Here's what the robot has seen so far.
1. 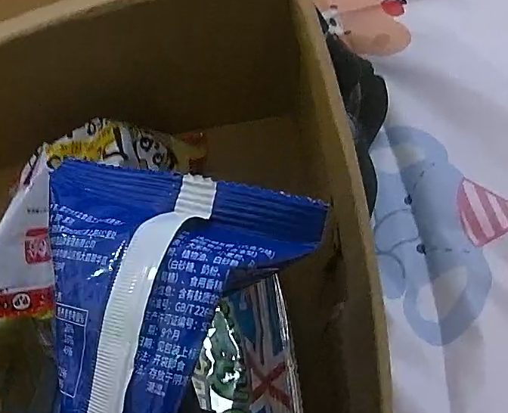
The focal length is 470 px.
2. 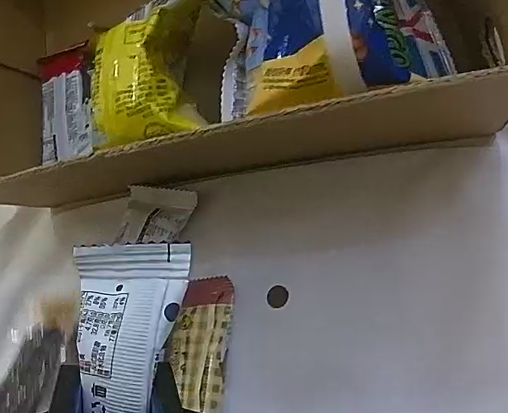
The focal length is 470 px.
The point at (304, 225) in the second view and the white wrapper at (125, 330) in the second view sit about 12.2 centimetres from each other.
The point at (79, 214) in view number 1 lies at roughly 10.0 centimetres from the camera.
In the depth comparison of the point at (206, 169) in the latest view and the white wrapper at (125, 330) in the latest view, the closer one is the white wrapper at (125, 330) in the latest view.
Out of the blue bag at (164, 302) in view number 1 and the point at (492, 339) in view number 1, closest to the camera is the blue bag at (164, 302) in view number 1.
